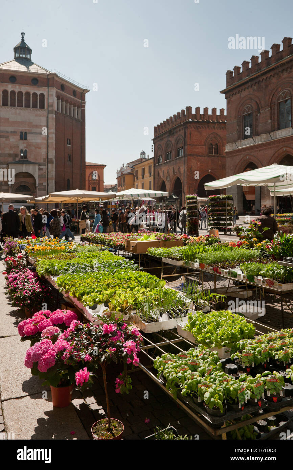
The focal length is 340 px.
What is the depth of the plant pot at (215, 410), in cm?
227.7
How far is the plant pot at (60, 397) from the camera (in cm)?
343.2
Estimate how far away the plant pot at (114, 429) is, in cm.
274.1
